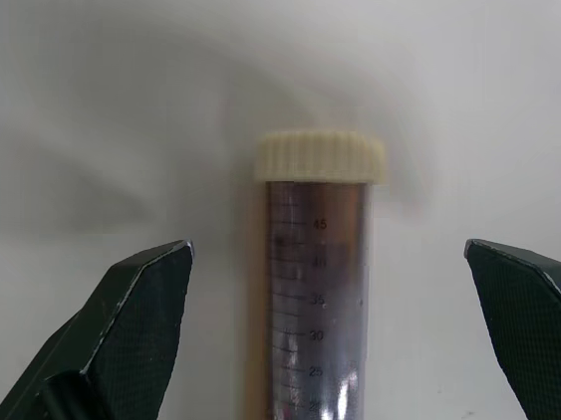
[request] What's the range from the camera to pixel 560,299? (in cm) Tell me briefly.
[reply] The estimated depth of pixel 560,299 from the camera is 6.4 centimetres.
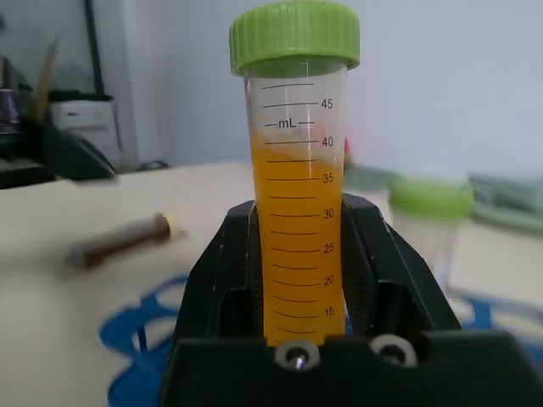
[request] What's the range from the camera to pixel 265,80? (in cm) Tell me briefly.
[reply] The estimated depth of pixel 265,80 from the camera is 7.9 centimetres.
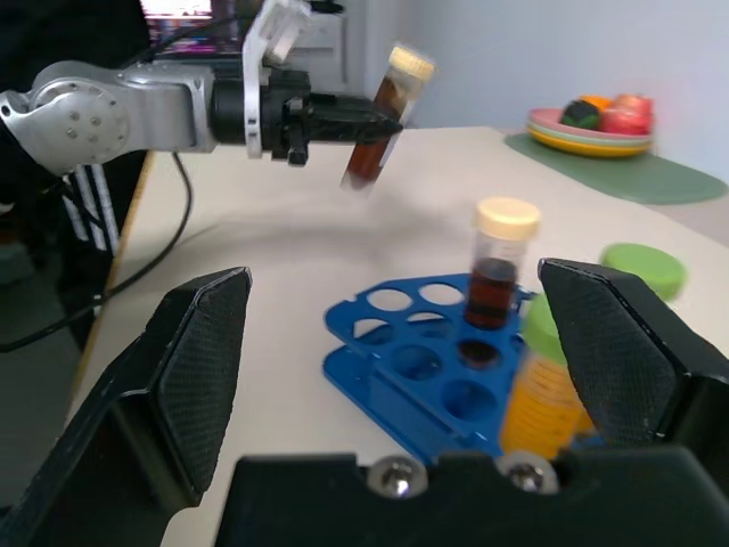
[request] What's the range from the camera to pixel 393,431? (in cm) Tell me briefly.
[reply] The estimated depth of pixel 393,431 from the camera is 24.8 centimetres.
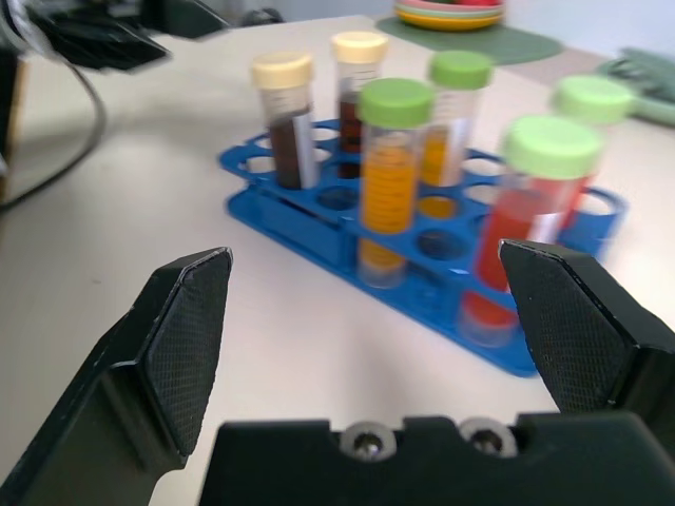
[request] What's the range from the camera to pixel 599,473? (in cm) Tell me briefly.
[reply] The estimated depth of pixel 599,473 from the camera is 4.4 centimetres.
